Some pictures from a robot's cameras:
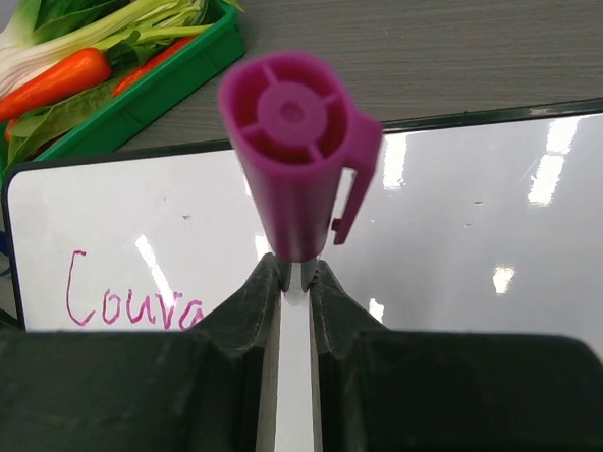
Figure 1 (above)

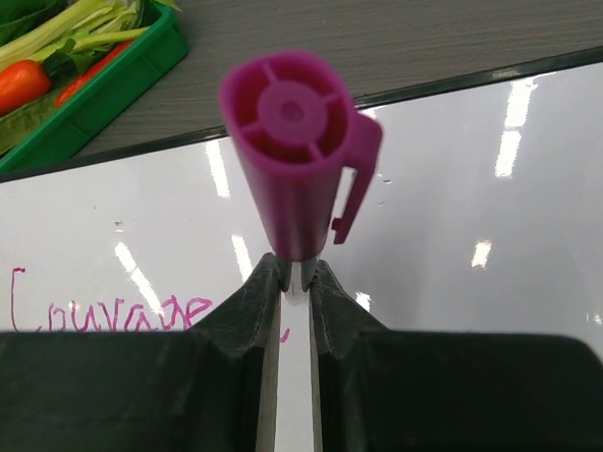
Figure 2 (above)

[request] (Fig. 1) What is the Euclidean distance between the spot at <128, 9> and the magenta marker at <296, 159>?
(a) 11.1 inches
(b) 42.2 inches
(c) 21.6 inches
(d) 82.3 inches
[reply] c
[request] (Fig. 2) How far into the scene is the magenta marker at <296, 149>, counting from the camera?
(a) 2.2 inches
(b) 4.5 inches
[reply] a
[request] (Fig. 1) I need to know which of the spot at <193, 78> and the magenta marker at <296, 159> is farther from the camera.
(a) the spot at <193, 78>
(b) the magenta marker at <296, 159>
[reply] a
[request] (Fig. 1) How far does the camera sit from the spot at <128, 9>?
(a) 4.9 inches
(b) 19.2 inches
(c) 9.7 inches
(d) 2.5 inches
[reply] b
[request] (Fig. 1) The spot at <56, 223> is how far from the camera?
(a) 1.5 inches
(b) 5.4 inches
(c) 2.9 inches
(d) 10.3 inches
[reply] d
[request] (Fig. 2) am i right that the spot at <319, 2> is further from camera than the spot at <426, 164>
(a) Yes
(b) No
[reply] a
